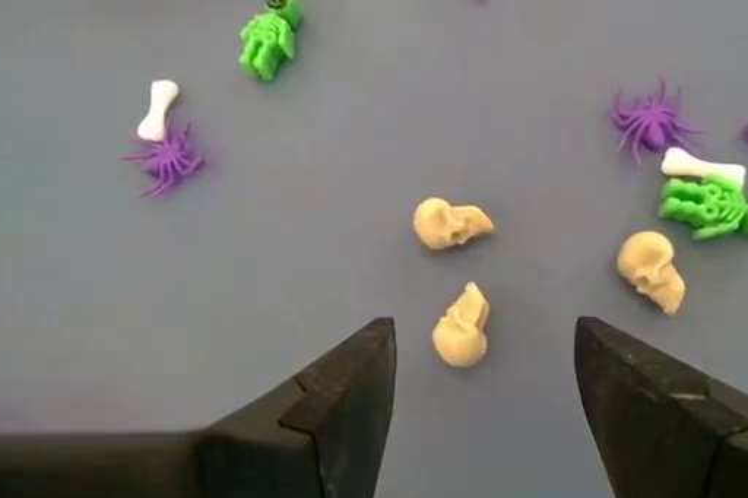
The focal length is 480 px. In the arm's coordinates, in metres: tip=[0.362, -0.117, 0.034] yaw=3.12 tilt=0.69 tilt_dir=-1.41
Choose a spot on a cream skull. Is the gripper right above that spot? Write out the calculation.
Cream skull: at (459, 327)
Going straight down, the gripper lands at: (495, 362)
Error right in the image ≈ -0.009 m
Error up in the image ≈ 0.009 m
Image right, in the arm's axes = (cos(yaw), sin(yaw)) = (cos(3.12), sin(3.12)) = (-1.000, 0.022)
Image up, in the arm's axes = (-sin(yaw), cos(yaw)) = (-0.022, -1.000)
Move = error right × image right + error up × image up = -0.009 × (-1.000, 0.022) + 0.009 × (-0.022, -1.000) = (0.009, -0.009) m
New position = tip + move = (0.362, -0.117) + (0.009, -0.009) = (0.371, -0.126) m
Length of the move = √(0.009² + (-0.009)²) = 0.013 m
Lined up (within 0.02 m)? 0.013 < 0.02, so yes
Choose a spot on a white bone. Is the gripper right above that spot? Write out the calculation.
White bone: at (704, 165)
Going straight down, the gripper lands at: (495, 362)
Error right in the image ≈ 0.068 m
Error up in the image ≈ 0.058 m
Image right, in the arm's axes = (cos(yaw), sin(yaw)) = (cos(3.12), sin(3.12)) = (-1.000, 0.022)
Image up, in the arm's axes = (-sin(yaw), cos(yaw)) = (-0.022, -1.000)
Move = error right × image right + error up × image up = 0.068 × (-1.000, 0.022) + 0.058 × (-0.022, -1.000) = (-0.069, -0.057) m
New position = tip + move = (0.362, -0.117) + (-0.069, -0.057) = (0.293, -0.174) m
Length of the move = √((-0.069)² + (-0.057)²) = 0.089 m
Lined up (within 0.02 m)? 0.089 ≥ 0.02, so no
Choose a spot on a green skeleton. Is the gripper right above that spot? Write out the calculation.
Green skeleton: at (723, 209)
Going straight down, the gripper lands at: (495, 362)
Error right in the image ≈ 0.069 m
Error up in the image ≈ 0.042 m
Image right, in the arm's axes = (cos(yaw), sin(yaw)) = (cos(3.12), sin(3.12)) = (-1.000, 0.022)
Image up, in the arm's axes = (-sin(yaw), cos(yaw)) = (-0.022, -1.000)
Move = error right × image right + error up × image up = 0.069 × (-1.000, 0.022) + 0.042 × (-0.022, -1.000) = (-0.070, -0.040) m
New position = tip + move = (0.362, -0.117) + (-0.070, -0.040) = (0.292, -0.157) m
Length of the move = √((-0.070)² + (-0.040)²) = 0.081 m
Lined up (within 0.02 m)? 0.081 ≥ 0.02, so no
